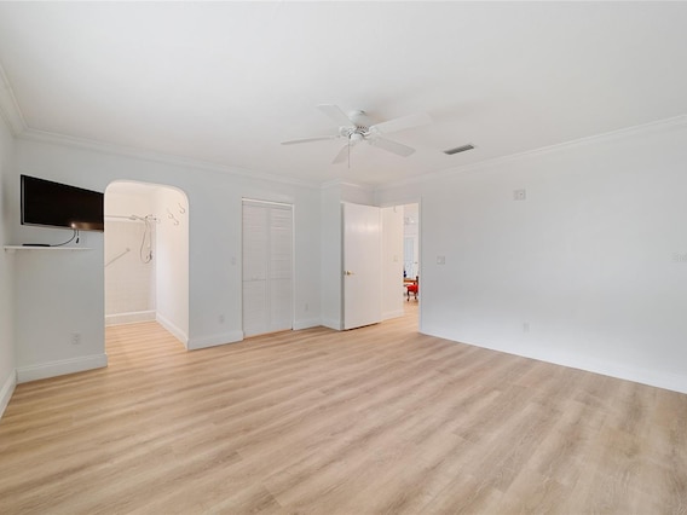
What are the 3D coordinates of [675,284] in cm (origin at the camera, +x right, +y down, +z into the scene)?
(318, 26, 320)

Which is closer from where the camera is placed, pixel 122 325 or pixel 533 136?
pixel 533 136

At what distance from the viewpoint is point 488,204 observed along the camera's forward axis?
4442mm

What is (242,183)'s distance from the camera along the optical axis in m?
4.66

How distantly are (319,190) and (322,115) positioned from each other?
2.88 meters

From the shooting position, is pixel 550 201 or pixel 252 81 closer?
pixel 252 81

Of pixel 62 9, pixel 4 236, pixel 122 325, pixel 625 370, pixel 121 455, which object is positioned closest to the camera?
pixel 62 9

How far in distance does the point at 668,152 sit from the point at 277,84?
12.3 feet

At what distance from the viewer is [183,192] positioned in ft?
13.6

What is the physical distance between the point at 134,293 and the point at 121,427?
13.8 feet

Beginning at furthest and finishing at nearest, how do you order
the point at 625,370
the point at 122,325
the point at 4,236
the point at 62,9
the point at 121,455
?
1. the point at 122,325
2. the point at 625,370
3. the point at 4,236
4. the point at 121,455
5. the point at 62,9

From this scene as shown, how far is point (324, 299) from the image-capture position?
18.7ft

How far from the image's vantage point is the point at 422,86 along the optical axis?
7.88ft

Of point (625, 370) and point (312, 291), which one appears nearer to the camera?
point (625, 370)

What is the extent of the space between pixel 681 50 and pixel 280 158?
360 cm

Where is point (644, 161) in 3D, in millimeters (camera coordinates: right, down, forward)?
(3018, -972, 3340)

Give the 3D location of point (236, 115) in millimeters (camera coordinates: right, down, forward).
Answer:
(-980, -1291, 2819)

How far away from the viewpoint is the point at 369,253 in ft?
18.8

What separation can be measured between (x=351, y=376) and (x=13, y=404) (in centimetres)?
302

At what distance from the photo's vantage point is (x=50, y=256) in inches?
125

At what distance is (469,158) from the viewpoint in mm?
4270

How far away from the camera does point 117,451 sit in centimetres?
201

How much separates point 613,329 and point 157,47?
4.81 metres
